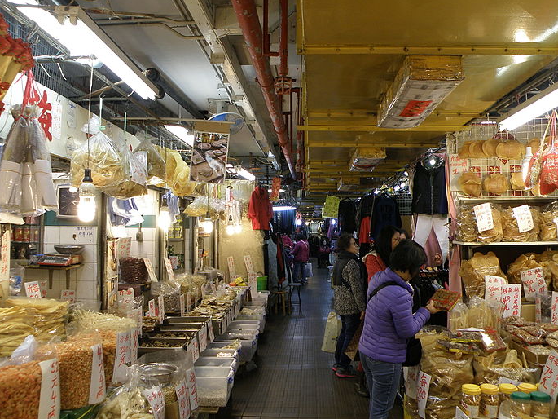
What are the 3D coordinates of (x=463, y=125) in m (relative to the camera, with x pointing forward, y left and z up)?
(5.01, -2.22, 1.01)

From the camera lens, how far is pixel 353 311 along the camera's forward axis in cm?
622

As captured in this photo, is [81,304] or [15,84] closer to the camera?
[15,84]

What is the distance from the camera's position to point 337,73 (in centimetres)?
350

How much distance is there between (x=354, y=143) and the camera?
6.01m

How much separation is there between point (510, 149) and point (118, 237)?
5.08 meters

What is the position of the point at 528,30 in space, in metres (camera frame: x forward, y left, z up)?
(2.69, -1.62, 1.16)

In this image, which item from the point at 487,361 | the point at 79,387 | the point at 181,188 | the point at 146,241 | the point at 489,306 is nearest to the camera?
the point at 79,387

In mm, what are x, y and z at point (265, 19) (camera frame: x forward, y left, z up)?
(3296, 109, 1493)

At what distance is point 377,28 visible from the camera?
270 centimetres

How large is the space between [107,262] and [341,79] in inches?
147

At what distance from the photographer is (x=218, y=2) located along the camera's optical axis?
3.80 m

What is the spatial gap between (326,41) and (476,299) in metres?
3.12

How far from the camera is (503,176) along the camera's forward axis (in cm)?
502

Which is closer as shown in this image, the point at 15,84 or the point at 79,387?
the point at 79,387

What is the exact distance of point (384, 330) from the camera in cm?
379

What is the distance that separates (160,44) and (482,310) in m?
4.54

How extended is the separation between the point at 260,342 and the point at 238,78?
5886 mm

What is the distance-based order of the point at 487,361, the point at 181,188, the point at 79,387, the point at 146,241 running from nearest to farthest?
the point at 79,387 < the point at 487,361 < the point at 181,188 < the point at 146,241

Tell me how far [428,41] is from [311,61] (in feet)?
2.85

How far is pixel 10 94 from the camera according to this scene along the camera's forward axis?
3.55 metres

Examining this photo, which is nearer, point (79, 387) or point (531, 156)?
point (79, 387)

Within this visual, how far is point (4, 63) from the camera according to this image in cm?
222
